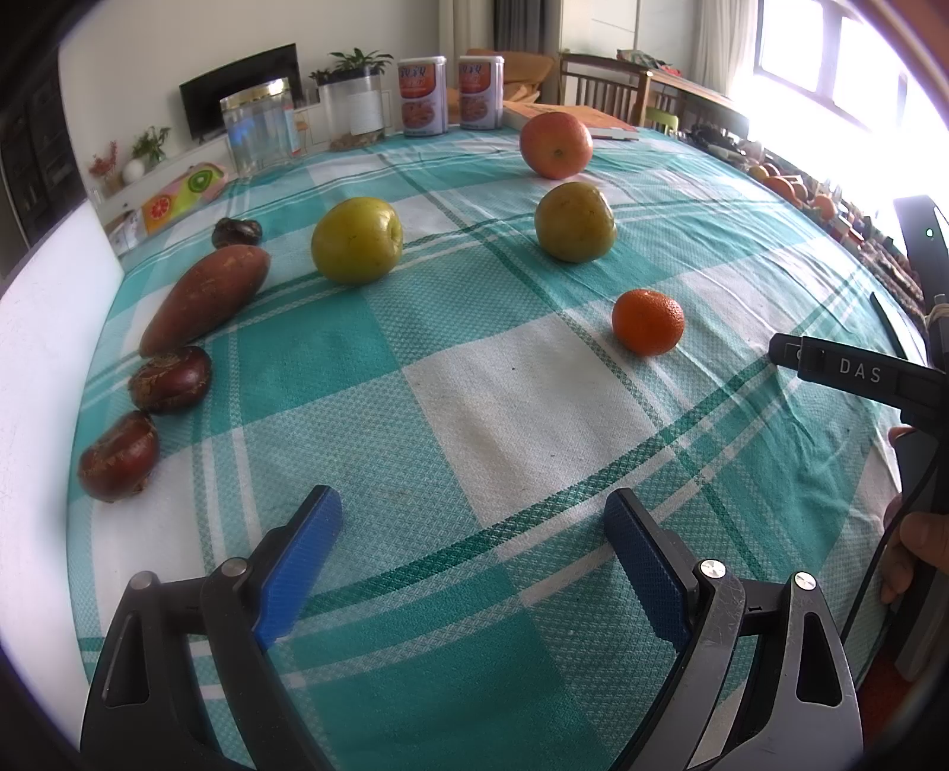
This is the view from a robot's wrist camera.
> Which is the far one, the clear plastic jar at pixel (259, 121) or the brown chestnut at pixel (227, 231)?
The clear plastic jar
